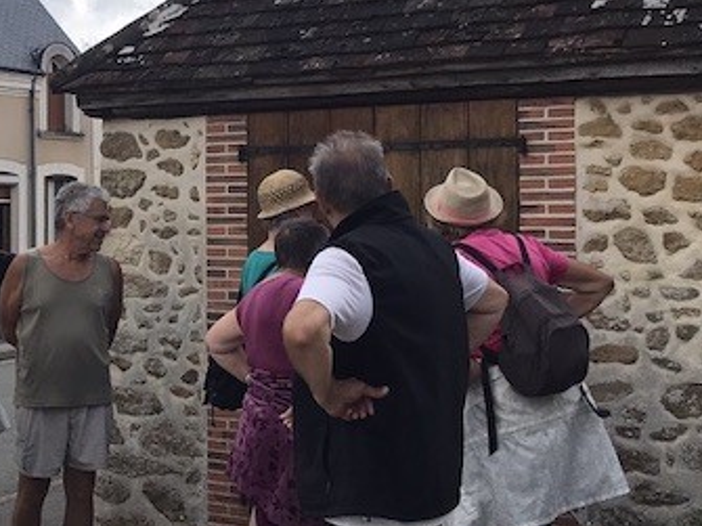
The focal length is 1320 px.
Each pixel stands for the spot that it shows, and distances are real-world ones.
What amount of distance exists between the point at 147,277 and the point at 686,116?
2.75 meters

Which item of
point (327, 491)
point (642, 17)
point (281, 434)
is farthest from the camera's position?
point (642, 17)

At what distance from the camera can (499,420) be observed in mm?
5024

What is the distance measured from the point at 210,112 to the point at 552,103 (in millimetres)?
1704

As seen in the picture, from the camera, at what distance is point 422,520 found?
142 inches

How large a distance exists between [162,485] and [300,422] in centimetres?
322

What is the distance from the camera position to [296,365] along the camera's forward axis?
137 inches

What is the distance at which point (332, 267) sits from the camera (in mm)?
3512

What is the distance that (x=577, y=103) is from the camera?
6.05 meters

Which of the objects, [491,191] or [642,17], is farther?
[642,17]

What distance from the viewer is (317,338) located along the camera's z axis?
11.1 ft

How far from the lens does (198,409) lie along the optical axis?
22.1 ft

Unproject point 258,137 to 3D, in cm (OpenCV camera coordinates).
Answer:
(-46, -63, 658)

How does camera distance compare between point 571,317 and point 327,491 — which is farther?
point 571,317

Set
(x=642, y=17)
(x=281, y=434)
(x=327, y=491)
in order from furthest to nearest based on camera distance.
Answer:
1. (x=642, y=17)
2. (x=281, y=434)
3. (x=327, y=491)

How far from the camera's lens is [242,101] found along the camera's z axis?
6.54 metres

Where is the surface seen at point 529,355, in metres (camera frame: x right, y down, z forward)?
(0.61, 0.31, 4.75)

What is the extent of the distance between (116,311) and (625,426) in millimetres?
2246

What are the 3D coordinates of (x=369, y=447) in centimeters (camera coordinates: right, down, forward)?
(4, 48, 356)

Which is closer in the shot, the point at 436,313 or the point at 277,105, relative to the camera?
the point at 436,313

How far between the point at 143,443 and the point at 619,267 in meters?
2.55

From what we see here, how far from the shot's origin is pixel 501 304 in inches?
171

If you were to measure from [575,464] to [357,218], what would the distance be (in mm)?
1861
